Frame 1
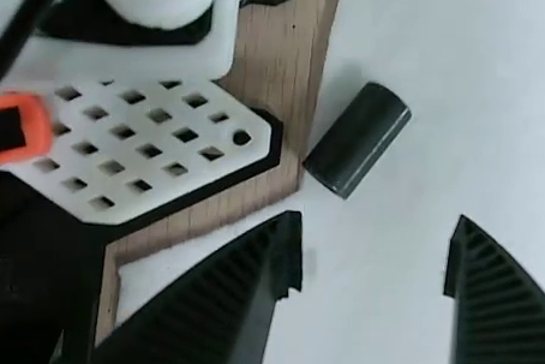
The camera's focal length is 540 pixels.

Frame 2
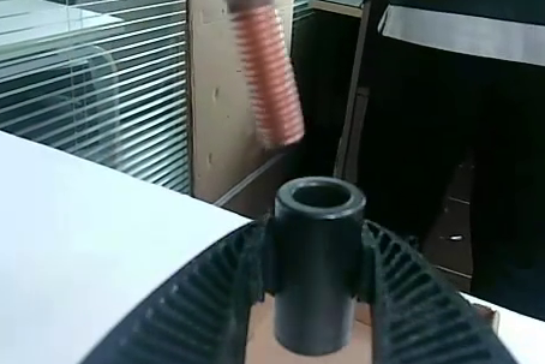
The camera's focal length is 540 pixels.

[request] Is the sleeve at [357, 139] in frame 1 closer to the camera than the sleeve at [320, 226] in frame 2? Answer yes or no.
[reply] No
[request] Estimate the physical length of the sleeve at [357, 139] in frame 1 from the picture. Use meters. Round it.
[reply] Approximately 0.03 m
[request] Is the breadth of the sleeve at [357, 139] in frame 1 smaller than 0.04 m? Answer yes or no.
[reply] Yes
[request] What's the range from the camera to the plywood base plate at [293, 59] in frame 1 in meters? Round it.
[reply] Approximately 0.18 m
